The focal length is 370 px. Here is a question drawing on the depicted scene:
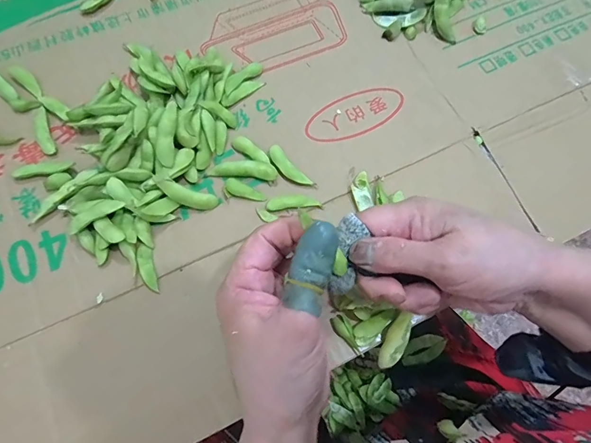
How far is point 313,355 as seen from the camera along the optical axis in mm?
193

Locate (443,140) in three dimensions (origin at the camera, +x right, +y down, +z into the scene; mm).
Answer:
(132, -73, 327)

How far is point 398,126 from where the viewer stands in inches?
13.08

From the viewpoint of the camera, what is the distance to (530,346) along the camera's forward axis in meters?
0.268

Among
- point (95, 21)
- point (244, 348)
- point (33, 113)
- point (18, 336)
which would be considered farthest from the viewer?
point (95, 21)

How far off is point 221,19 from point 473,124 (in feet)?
0.859

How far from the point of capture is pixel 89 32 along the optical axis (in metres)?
0.353

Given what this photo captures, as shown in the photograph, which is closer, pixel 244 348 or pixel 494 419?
pixel 244 348

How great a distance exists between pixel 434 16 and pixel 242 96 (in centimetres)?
20.4

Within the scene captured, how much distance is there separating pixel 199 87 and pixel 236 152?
2.51 inches

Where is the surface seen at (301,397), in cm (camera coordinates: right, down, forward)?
(0.3, 9.1, 19.0)

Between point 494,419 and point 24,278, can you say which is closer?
point 24,278

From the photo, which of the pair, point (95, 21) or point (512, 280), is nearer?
point (512, 280)

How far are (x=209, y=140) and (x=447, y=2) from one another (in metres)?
0.264

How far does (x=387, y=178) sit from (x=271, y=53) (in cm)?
16.6

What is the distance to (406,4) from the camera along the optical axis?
1.173 ft

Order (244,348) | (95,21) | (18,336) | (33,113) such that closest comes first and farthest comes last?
(244,348) → (18,336) → (33,113) → (95,21)

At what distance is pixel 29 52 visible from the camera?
0.339 meters

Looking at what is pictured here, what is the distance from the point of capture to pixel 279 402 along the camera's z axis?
0.191 meters

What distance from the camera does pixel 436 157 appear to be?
32.4cm

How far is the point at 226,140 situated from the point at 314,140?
7.7 centimetres

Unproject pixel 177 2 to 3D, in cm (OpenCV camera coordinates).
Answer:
(-11.8, -22.1, 36.9)

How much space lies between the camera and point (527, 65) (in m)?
0.347
